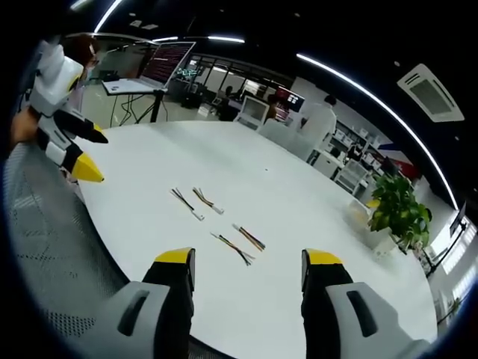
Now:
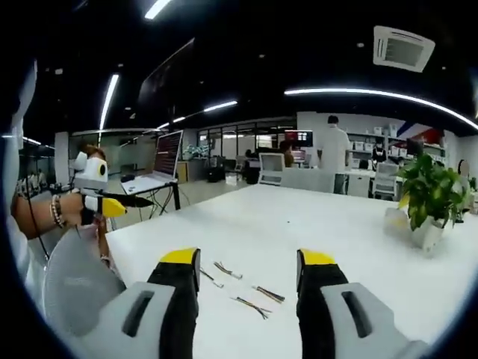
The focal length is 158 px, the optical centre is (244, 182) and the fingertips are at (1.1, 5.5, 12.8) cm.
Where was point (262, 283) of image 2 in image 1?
[244, 225]
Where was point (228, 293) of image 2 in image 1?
[210, 228]
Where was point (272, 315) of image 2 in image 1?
[255, 262]
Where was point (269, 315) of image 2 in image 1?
[252, 262]
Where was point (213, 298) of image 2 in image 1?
[194, 232]
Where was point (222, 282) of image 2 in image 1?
[202, 213]
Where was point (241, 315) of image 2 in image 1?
[224, 257]
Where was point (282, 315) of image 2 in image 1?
[264, 263]
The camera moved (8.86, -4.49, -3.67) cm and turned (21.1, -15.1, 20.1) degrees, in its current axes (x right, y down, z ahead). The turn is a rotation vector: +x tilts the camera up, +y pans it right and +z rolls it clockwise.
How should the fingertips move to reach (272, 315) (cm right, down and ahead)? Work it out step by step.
Match in image 1: (255, 262)
Lens distortion: large, but it mostly cancels out here
With the camera's turn undone = (255, 262) rotated by (-21.1, 15.1, -20.1) degrees = (363, 347)
Parallax in x = 363 − 272 = 91 px
Pixels from centre = 363 − 244 = 119 px
Depth = (focal length × move right − pixels from centre × move ahead) ÷ parallax = (158 × 8.86 − 119 × (-3.67)) ÷ 91 = (1399.88 − (-436.73)) ÷ 91 = 1836.61 ÷ 91 = 20.2 cm
Right of the camera ≈ 5.0 cm
Down from the camera ≈ 23.6 cm
Offset = (right, down, depth) − fingertips = (5.0, 23.6, 20.2) − (1.1, 5.5, 12.8) = (3.9, 18.1, 7.4) cm
Between the fingers? no
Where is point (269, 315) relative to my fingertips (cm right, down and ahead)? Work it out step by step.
Match in image 1: (252, 262)
Lens distortion: large, but it mostly cancels out here
With the camera's turn undone = (252, 262) rotated by (-21.1, 15.1, -20.1) degrees = (359, 348)
Parallax in x = 359 − 269 = 90 px
Pixels from centre = 359 − 244 = 115 px
Depth = (focal length × move right − pixels from centre × move ahead) ÷ parallax = (158 × 8.86 − 115 × (-3.67)) ÷ 90 = (1399.88 − (-422.05)) ÷ 90 = 1821.93 ÷ 90 = 20.2 cm
Right of the camera ≈ 4.4 cm
Down from the camera ≈ 23.7 cm
Offset = (right, down, depth) − fingertips = (4.4, 23.7, 20.2) − (1.1, 5.5, 12.8) = (3.3, 18.2, 7.4) cm
Between the fingers? no
